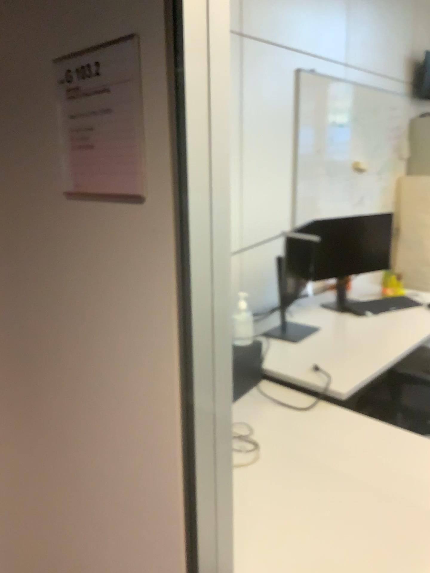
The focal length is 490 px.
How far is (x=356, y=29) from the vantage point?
6.47ft

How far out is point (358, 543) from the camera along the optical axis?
1.06m

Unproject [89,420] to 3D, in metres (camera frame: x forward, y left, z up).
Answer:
(0.92, 0.24, -0.27)

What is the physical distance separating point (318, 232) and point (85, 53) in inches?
66.8

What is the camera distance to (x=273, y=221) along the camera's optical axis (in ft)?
8.04

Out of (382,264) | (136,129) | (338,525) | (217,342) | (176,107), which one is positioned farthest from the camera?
(382,264)

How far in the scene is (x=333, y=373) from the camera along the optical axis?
186 centimetres

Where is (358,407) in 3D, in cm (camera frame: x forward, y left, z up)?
(203, -60, -53)

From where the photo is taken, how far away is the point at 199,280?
2.27ft

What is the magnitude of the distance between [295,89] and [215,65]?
1.69m

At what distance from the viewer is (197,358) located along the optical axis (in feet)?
2.36

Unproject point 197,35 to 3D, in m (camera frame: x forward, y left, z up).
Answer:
(0.62, 0.02, 0.31)

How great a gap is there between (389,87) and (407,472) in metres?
1.41

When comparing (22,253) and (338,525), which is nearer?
(22,253)

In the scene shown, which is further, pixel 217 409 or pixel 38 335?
pixel 38 335

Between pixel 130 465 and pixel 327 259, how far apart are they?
5.29 ft

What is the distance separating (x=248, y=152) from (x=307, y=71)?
45 centimetres

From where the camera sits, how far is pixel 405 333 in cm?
213

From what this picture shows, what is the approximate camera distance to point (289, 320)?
2.50 metres

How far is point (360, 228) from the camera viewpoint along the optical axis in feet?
6.88

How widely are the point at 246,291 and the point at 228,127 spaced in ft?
5.86

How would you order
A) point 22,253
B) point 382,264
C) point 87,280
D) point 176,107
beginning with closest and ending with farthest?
point 176,107, point 87,280, point 22,253, point 382,264

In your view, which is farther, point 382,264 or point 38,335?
point 382,264
